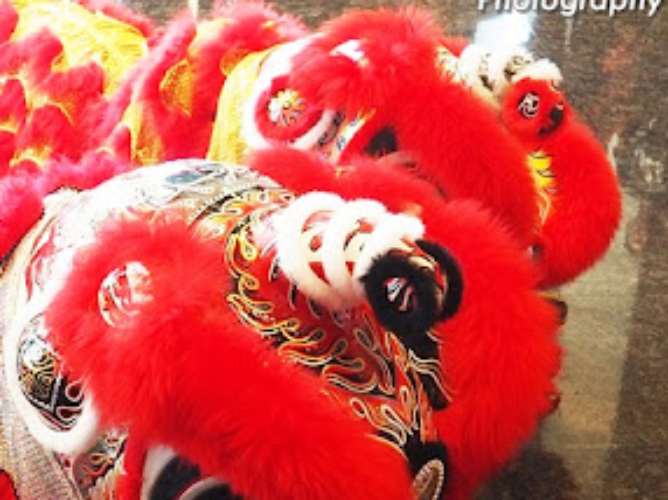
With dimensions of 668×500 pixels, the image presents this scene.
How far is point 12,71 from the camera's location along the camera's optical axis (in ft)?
8.24

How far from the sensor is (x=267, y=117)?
2.04 metres

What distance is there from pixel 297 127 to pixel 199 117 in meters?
0.26

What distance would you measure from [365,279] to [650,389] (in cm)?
122

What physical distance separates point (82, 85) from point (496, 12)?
2.42m

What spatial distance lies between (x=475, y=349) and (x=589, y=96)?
242cm

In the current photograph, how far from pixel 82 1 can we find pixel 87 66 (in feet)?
1.00

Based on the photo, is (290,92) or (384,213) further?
(290,92)

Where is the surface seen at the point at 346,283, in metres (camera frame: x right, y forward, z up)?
(0.01, 1.36, -0.03)

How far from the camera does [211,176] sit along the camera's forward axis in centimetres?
161

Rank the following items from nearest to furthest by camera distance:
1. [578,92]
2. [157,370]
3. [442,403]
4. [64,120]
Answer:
1. [157,370]
2. [442,403]
3. [64,120]
4. [578,92]

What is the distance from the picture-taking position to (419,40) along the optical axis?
79.7 inches

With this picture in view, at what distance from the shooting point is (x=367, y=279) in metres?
1.35

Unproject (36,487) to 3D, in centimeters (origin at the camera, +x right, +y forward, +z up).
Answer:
(-36, 158, -29)

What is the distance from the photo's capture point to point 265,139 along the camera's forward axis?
203 cm

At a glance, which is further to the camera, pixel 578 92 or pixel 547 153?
pixel 578 92

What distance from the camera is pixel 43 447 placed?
154 cm

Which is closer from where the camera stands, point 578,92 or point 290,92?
point 290,92

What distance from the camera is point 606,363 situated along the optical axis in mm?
2503

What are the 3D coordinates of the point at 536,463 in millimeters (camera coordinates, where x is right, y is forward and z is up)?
(327, 2192, -350)

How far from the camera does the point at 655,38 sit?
14.2 ft

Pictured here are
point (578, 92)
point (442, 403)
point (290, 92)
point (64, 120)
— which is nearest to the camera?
point (442, 403)

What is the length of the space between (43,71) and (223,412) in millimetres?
1391
